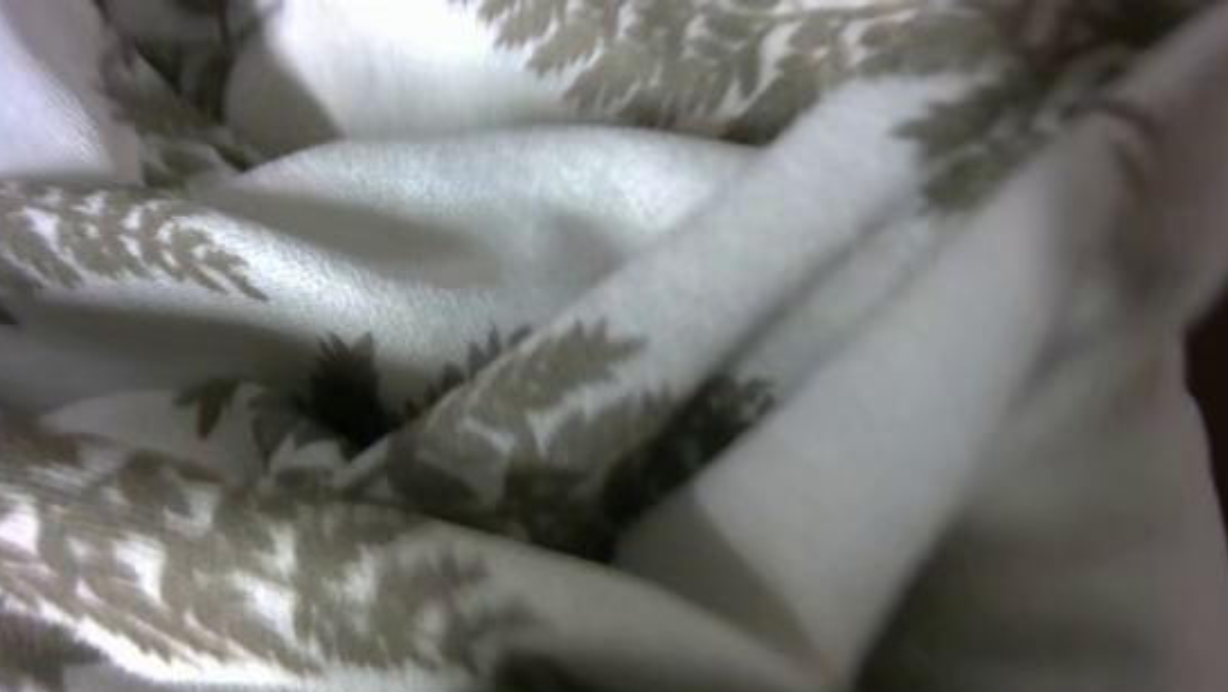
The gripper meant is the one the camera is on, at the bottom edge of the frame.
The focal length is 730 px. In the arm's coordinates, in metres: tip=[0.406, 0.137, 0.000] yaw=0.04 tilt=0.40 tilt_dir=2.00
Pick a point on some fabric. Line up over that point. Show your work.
Fabric: pixel (546, 350)
Spot straight below the gripper: (631, 671)
Gap right in the picture ≈ -0.010 m
Gap up in the picture ≈ 0.041 m
Picture right, in the arm's axes = (cos(yaw), sin(yaw)) = (cos(0.04), sin(0.04)) = (0.999, 0.040)
Picture up, in the arm's axes = (-sin(yaw), cos(yaw)) = (-0.040, 0.999)
Move = gap right * picture right + gap up * picture up = -0.010 * (0.999, 0.040) + 0.041 * (-0.040, 0.999) = (-0.012, 0.041) m
Target = tip + move = (0.406, 0.137) + (-0.012, 0.041) = (0.394, 0.178) m
Distance to move = sqrt((-0.012)^2 + 0.041^2) = 0.043 m
Lined up before the move (within 0.02 m)? 0.043 >= 0.02, so no
